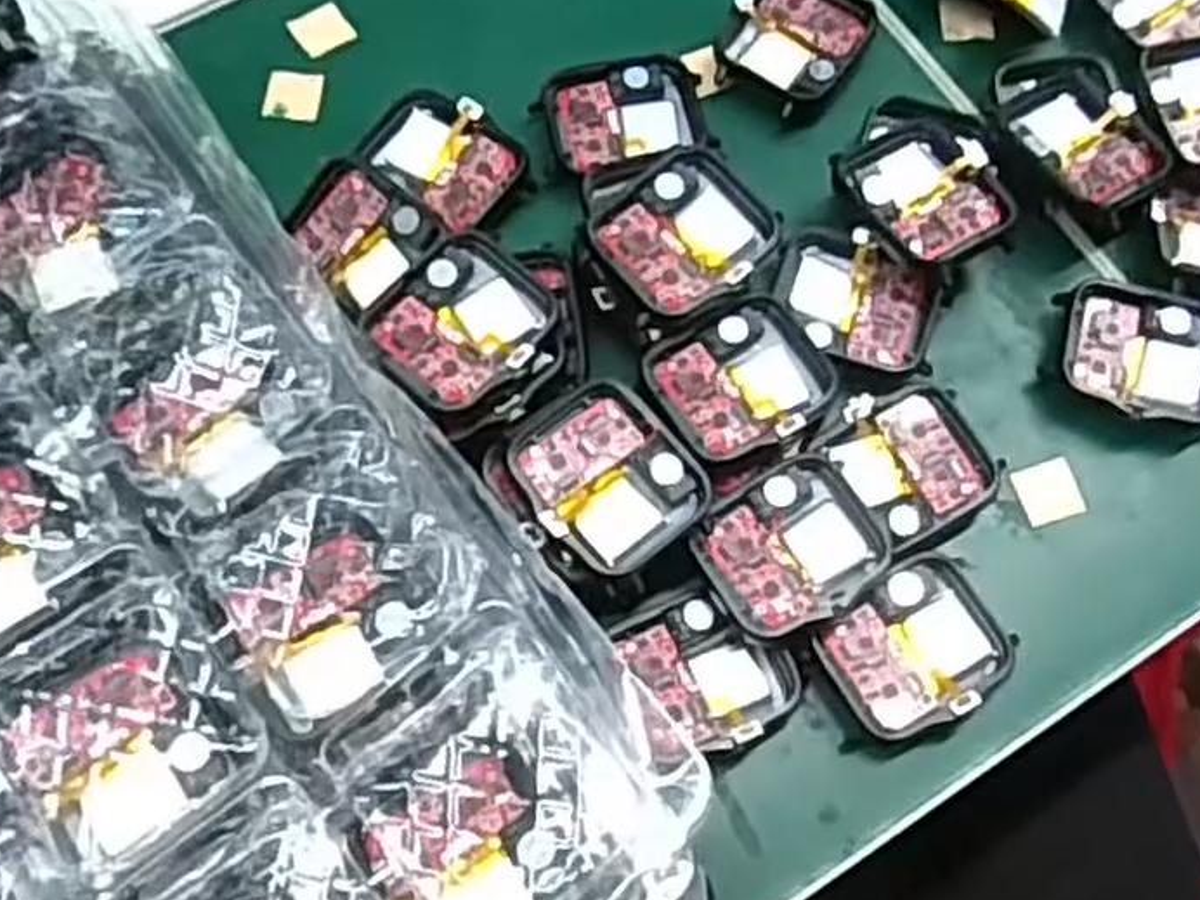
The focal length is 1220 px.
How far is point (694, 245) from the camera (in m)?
0.303
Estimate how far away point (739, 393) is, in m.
0.302
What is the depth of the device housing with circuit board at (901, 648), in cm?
29.6
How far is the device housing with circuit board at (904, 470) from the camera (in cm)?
31.1
